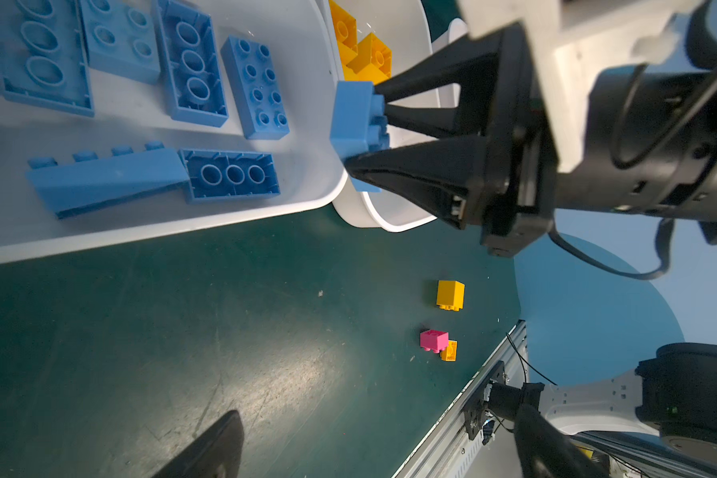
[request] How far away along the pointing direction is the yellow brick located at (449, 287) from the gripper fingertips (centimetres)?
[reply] 30.5 cm
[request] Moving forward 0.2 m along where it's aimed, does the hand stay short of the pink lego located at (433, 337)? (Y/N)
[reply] Y
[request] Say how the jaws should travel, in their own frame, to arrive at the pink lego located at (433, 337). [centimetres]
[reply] Right: 8.3 cm; down: 18.4 cm; forward: 24.1 cm
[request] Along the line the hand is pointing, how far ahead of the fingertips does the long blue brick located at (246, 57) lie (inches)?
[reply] 7.6 in
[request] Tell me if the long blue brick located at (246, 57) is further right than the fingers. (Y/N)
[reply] N
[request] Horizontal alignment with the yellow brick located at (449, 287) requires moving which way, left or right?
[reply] Right
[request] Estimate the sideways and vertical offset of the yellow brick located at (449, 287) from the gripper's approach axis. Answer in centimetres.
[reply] Right: 11.7 cm; down: 14.5 cm
